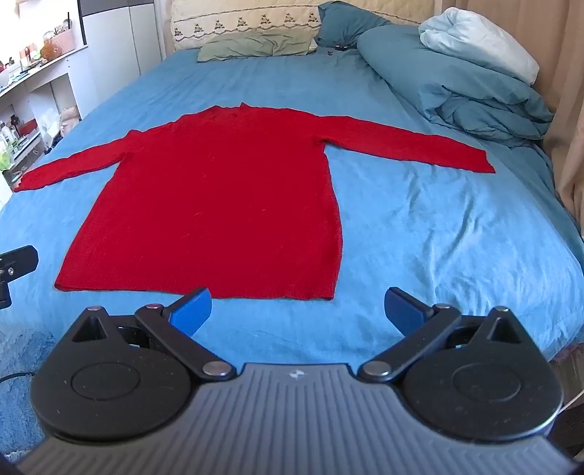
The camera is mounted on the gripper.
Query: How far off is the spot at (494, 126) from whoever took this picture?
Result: Depth: 61.7 cm.
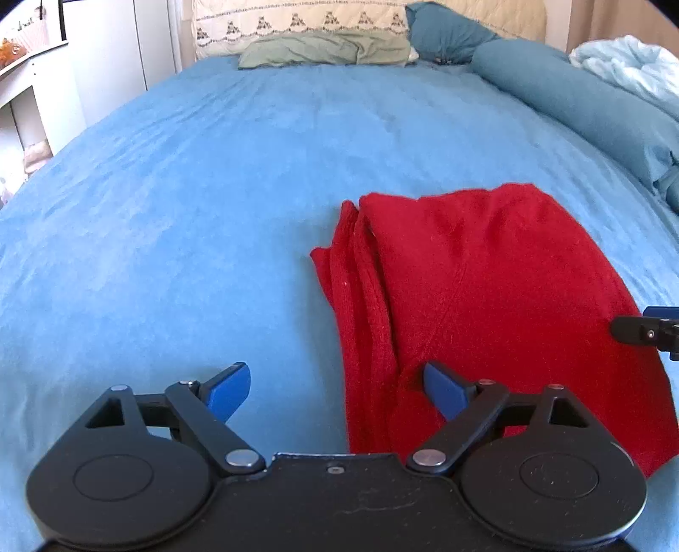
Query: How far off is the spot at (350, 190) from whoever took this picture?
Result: Depth: 27.3 cm.
